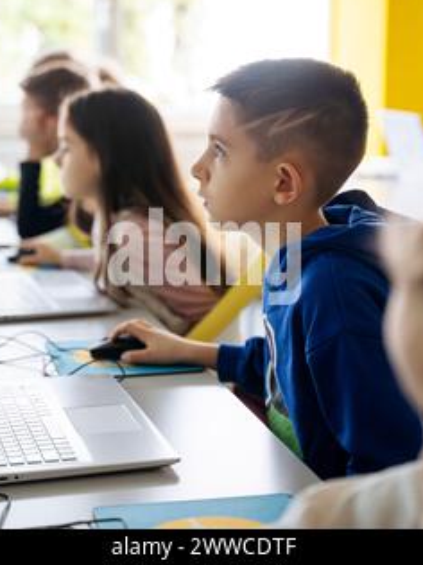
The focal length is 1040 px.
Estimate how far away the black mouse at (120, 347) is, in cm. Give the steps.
Endpoints: (93, 359), (138, 338)
Real span: about 8.4 cm
Apparent span = sqrt((138 - 93)^2 + (359 - 338)^2) = 50 px
Distance = focal length * real span / apparent span = 1040 * 8.4 / 50 = 174.7 cm
